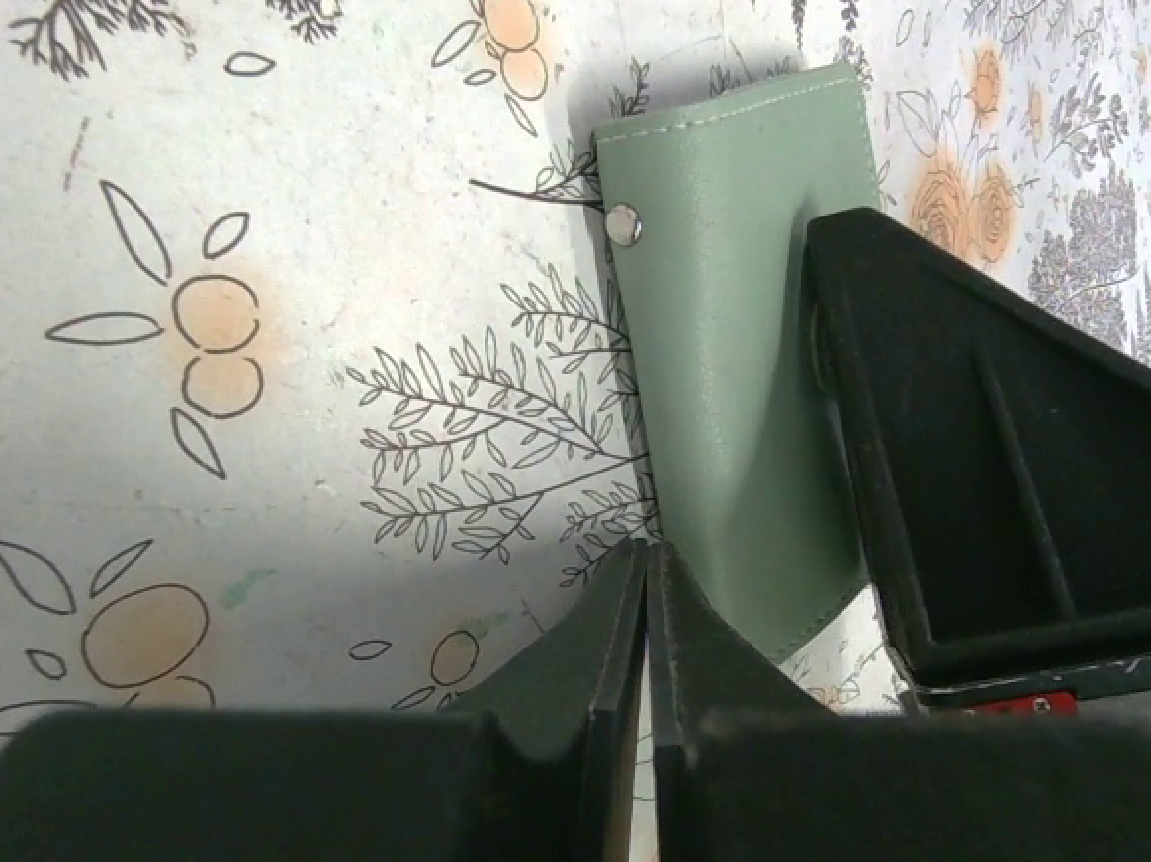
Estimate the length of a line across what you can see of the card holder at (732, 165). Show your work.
Physical span ≈ 10.4 cm
Edge pixels: (725, 95), (810, 636)
Apparent span = √((810 − 725)² + (636 − 95)²) = 548 px
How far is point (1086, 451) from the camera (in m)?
0.14
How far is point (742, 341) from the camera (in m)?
0.15
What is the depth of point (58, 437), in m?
0.09
